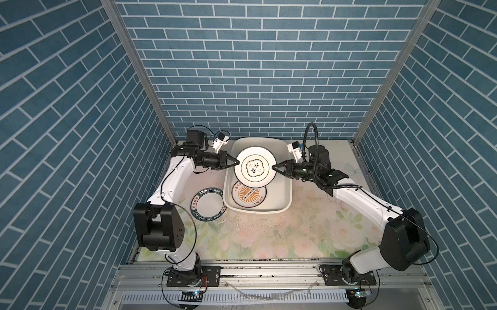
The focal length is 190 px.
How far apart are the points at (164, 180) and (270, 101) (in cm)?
72.4
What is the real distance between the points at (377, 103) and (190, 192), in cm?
111.6
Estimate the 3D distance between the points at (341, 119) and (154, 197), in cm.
107.7
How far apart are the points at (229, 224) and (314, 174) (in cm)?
48.2
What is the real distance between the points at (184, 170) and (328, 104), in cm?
86.2
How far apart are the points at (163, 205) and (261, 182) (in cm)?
40.3
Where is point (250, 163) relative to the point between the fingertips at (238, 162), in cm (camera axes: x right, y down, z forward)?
4.8, 0.5, 0.2
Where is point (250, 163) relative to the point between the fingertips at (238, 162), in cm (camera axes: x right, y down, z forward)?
5.0, 0.5, 0.2
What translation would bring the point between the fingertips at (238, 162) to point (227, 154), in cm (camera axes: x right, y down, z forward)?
-4.1, -3.2, -4.1
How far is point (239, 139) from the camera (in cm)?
112.2
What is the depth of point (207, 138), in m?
0.744
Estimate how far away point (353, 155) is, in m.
1.183
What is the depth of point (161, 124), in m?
1.132
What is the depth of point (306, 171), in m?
0.707
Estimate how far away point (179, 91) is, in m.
1.003
